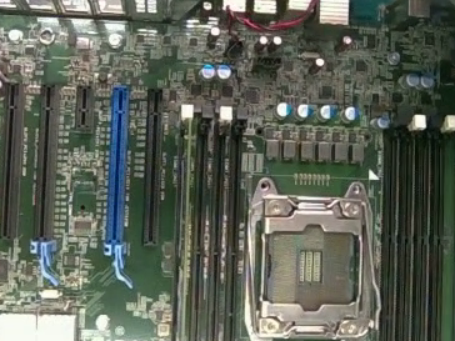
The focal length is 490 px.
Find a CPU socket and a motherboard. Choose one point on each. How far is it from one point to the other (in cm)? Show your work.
CPU socket: at (310, 271), depth ≈ 29.5 cm
Motherboard: at (204, 187), depth ≈ 29.4 cm
Difference across the image ≈ 8.1 cm
Depth difference = 29.5 − 29.4 = 0.1 cm
Total distance = √(difference across the image² + depth difference²) = √(8.1² + 0.1²) = 8.1 cm
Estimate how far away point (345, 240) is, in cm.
29.6
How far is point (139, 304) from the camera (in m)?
0.291
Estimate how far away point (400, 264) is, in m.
0.297
